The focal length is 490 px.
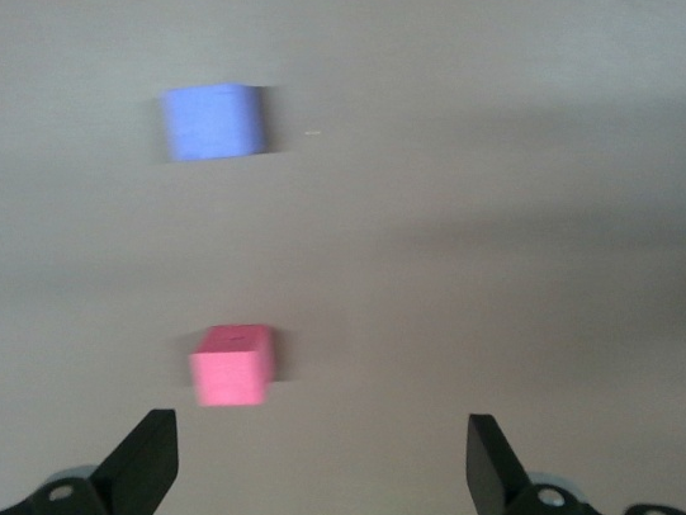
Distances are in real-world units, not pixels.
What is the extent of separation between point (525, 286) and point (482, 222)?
0.273ft

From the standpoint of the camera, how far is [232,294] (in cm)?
51.9

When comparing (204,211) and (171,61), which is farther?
(204,211)

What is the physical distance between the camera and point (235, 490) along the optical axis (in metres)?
0.599

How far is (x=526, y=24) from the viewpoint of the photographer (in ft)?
1.399

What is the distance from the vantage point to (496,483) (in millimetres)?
117

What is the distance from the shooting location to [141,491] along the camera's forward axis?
12.9 cm

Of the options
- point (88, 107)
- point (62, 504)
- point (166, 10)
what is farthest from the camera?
point (88, 107)

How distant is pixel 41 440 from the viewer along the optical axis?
0.587 m

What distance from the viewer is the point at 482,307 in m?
0.511

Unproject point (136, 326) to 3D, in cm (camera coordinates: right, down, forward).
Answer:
(-22.4, 7.5, 53.6)

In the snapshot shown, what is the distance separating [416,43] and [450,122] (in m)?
0.076

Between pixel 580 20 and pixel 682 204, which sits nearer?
pixel 580 20

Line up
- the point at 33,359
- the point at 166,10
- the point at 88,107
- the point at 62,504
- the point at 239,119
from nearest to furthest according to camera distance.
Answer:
the point at 62,504
the point at 239,119
the point at 166,10
the point at 88,107
the point at 33,359

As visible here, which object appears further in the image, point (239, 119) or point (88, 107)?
point (88, 107)

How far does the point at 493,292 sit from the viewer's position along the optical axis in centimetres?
50.5

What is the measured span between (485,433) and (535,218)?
1.276 ft

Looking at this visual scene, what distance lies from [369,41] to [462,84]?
3.64 inches

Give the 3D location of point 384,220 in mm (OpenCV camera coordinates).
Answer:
(42, -37, 487)

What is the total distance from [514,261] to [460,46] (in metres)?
0.213

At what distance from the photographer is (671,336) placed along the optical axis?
511 mm

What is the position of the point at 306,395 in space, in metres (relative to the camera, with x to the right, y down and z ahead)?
(-0.041, 0.154, 0.553)

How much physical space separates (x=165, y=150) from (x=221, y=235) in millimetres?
97
